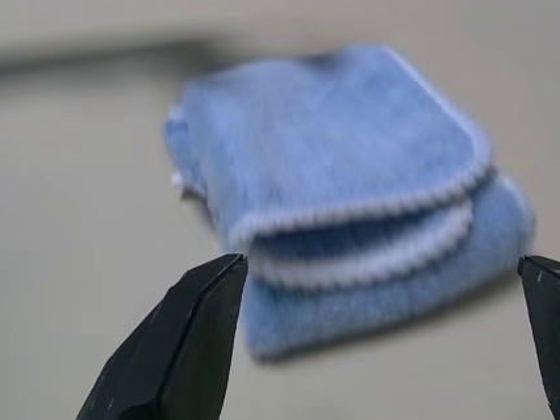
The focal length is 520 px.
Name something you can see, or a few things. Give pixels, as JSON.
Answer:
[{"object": "towel", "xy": [347, 189]}]

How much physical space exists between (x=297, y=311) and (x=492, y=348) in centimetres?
7.4

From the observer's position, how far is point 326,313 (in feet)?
0.629

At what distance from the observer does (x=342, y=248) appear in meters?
0.192

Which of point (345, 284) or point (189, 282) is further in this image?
point (345, 284)

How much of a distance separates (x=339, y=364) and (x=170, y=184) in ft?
0.435

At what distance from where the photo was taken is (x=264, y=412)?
17.5 centimetres

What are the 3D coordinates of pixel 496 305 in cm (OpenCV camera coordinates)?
(8.7, 3.8, 20.0)

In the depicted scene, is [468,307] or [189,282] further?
[468,307]

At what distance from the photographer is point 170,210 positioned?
25.4 cm

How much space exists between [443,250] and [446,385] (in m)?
0.049

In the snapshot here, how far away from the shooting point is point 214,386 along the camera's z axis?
4.00 inches

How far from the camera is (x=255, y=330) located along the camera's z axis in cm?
19.2

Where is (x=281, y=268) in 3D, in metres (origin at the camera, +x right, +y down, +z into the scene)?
(0.001, 0.021, 0.188)

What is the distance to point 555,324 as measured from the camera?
9.9cm

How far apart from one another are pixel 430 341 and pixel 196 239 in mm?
112

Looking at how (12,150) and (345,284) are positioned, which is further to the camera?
(12,150)

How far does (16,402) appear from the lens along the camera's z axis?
7.36 inches
